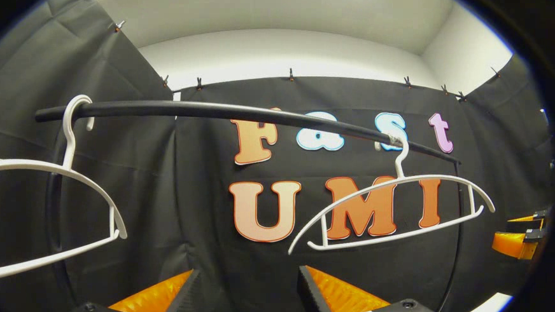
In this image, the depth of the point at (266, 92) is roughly 125 centimeters.
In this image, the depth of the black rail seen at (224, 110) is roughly 21 centimeters.
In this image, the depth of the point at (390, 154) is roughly 90 centimeters.
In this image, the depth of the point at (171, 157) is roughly 98 centimeters.
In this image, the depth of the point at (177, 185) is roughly 94 centimeters.
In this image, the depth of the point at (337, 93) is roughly 119 centimeters.
